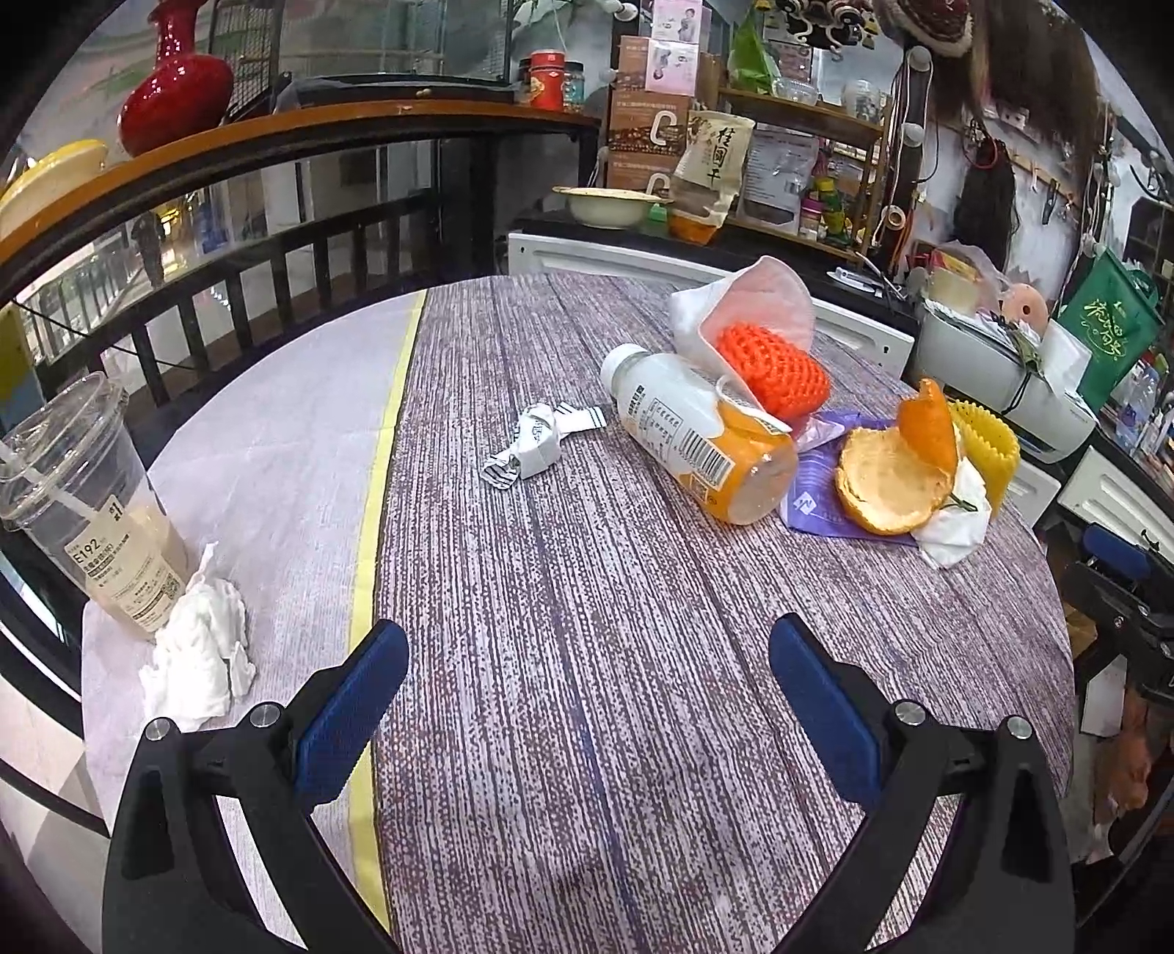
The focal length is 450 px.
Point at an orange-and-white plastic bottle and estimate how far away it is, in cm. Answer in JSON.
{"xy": [727, 452], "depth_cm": 21.1}
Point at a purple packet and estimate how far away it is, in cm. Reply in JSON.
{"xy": [808, 508], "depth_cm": 24.6}
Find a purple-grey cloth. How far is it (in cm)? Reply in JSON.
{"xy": [596, 770], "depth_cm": 14.7}
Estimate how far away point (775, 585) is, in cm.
21.6
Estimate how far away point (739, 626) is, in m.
0.198
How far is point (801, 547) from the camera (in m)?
0.237
